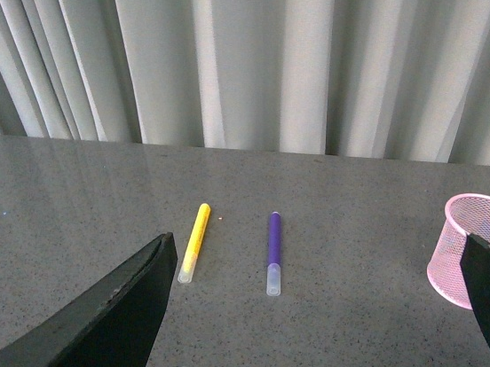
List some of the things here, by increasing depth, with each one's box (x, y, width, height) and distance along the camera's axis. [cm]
- yellow marker: [178, 203, 33, 80], 40.6 cm
- purple marker: [266, 212, 15, 84], 41.1 cm

